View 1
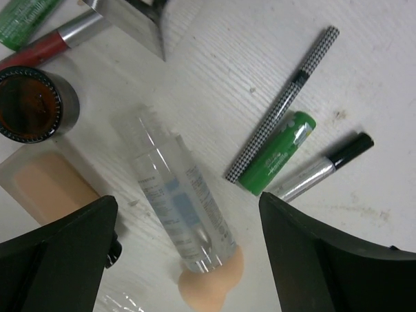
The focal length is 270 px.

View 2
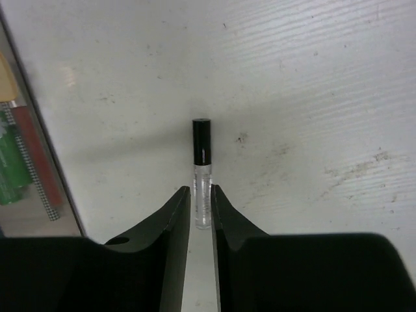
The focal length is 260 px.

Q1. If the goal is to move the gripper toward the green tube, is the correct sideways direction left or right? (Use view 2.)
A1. left

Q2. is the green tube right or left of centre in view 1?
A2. right

